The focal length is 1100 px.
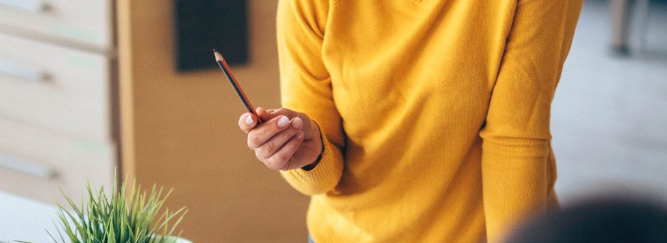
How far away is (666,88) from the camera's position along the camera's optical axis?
13.9ft

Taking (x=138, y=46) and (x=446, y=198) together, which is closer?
(x=446, y=198)

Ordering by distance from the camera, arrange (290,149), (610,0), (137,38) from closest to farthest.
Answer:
(290,149) → (137,38) → (610,0)

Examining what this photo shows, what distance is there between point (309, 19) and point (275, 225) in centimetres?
124

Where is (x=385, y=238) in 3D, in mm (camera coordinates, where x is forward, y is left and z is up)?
(1535, -71, -162)

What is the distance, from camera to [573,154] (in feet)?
12.0

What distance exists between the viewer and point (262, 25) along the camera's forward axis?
2503 mm

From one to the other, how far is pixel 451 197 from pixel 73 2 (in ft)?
4.63

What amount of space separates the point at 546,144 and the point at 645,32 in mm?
3573

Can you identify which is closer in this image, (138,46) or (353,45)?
(353,45)

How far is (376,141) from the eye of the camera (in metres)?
1.50

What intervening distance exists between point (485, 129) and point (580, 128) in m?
2.52

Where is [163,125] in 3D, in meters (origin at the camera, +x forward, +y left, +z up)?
(2.48, 0.39, -0.01)

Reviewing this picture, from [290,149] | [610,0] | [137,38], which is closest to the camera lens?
[290,149]

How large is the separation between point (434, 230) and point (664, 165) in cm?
225

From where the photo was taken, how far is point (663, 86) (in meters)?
4.25

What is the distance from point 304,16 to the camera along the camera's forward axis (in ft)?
4.82

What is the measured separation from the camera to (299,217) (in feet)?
8.74

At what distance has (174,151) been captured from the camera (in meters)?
2.50

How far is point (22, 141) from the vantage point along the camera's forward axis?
9.22 ft

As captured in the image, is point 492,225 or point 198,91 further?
point 198,91

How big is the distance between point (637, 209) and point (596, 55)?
14.0ft

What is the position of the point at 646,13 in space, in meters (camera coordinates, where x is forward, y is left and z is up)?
(4.68, -1.31, 0.45)
